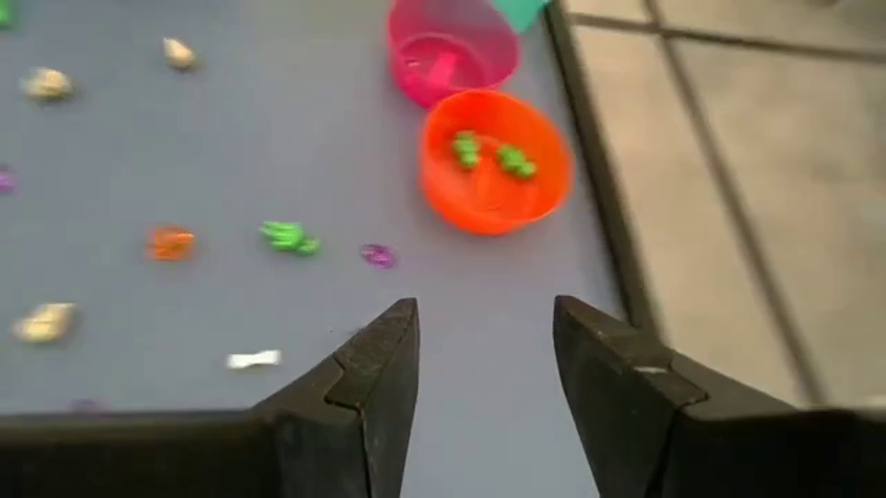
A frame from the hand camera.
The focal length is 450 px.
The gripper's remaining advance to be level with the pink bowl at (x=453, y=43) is 37.5 centimetres.
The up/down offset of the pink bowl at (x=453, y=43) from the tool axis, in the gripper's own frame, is 8.7 centimetres up.
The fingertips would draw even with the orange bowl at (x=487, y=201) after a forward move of 26.3 centimetres.
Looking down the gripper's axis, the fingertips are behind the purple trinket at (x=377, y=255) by 20.9 centimetres.
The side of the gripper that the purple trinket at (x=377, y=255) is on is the left.
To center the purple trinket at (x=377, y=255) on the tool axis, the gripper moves 5.8 centimetres left and 6.6 centimetres down.
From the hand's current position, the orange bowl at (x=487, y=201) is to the right.
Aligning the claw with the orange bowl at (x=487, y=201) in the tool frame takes 2.6 centimetres right and 4.0 centimetres down.
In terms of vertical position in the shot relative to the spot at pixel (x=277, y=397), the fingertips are further up.
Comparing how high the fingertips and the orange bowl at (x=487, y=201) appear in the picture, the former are lower.
